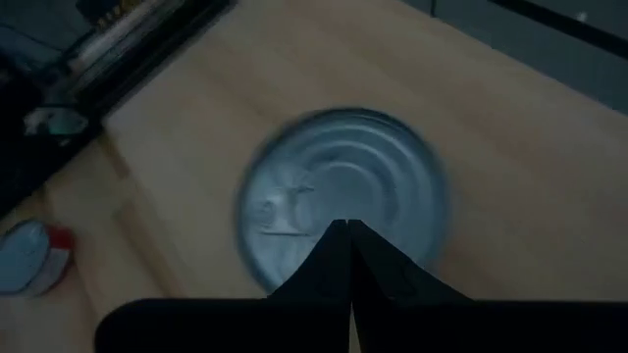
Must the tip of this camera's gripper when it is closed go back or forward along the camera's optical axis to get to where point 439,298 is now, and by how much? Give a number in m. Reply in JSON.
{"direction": "back", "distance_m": 0.052}

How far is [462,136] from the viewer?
0.514 feet

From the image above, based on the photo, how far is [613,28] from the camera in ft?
3.45

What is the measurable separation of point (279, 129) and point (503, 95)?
0.12m

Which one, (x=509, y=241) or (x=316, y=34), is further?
(x=316, y=34)

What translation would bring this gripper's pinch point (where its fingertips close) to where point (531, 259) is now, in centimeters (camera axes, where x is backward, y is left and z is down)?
(-2.0, -7.9, 1.5)

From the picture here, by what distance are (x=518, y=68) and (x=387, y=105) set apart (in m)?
0.07

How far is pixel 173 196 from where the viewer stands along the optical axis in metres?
0.19

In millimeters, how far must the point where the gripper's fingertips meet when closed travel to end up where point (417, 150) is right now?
46

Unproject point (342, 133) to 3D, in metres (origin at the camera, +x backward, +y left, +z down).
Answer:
(-0.136, -0.013, -0.019)

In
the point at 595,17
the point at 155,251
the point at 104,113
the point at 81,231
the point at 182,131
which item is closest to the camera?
the point at 182,131

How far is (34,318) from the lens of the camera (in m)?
0.36

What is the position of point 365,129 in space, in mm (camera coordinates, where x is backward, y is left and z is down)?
(-134, -22, -21)

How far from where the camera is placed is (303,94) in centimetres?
19.2

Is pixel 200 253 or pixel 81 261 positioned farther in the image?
pixel 81 261

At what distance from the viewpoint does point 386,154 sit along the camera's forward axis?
0.13 metres

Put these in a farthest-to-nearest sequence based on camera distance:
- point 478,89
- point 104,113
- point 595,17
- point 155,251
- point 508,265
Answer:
point 595,17 → point 104,113 → point 155,251 → point 478,89 → point 508,265

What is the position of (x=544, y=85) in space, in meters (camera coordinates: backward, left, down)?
(-0.156, -0.114, -0.046)

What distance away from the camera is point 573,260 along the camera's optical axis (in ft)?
0.41

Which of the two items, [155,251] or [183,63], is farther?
[155,251]

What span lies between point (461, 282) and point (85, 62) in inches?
24.34

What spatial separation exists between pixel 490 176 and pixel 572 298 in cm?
5.7

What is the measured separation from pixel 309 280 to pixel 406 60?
0.16 meters

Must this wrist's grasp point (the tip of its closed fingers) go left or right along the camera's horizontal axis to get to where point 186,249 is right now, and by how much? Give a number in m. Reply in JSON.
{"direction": "left", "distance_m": 0.080}

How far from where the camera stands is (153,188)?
0.20 meters

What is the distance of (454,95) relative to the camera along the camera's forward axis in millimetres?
166

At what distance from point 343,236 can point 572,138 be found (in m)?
0.13
